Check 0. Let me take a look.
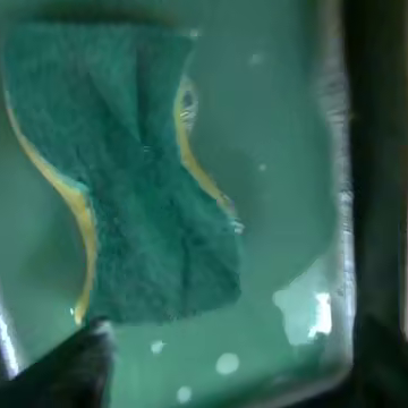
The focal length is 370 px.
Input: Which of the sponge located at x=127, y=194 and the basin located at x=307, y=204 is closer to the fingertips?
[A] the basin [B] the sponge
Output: [B]
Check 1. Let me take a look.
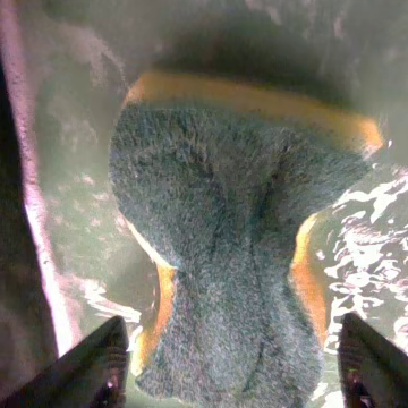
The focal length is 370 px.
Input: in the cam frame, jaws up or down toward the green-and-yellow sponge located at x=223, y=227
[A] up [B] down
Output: [A]
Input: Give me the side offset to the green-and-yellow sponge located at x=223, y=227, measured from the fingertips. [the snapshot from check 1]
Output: left: 0.3cm
